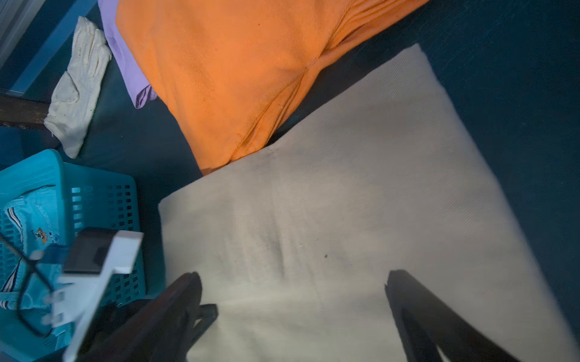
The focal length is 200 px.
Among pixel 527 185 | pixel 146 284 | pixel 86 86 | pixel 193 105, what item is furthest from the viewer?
pixel 86 86

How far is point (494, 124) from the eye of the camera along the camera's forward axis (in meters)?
0.162

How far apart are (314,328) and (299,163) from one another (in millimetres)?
141

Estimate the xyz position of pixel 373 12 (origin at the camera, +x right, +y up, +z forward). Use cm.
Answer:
(7.0, 12.5, 16.7)

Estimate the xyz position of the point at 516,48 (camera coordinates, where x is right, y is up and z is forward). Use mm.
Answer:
(176, 91, 156)

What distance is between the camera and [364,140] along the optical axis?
0.182 meters

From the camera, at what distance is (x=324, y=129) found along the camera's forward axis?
0.196 m

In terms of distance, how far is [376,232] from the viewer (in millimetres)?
173

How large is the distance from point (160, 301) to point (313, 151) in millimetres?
156

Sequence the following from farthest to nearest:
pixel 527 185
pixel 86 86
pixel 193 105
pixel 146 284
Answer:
pixel 86 86 > pixel 146 284 > pixel 193 105 > pixel 527 185

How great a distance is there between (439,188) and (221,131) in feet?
0.682

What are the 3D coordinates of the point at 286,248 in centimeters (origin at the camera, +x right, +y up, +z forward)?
(-0.2, -6.5, 19.4)

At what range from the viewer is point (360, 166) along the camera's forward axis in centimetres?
18.2

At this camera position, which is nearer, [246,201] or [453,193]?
[453,193]

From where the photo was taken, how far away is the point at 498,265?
0.149 meters

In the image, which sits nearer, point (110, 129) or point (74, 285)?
point (74, 285)

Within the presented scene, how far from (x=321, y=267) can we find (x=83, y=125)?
21.38 inches

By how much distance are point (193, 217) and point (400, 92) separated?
0.843 ft

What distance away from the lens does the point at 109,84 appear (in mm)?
390

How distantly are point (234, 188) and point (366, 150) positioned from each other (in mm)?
140

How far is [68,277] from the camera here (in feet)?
0.543

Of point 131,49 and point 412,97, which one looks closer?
point 412,97

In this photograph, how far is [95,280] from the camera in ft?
0.559
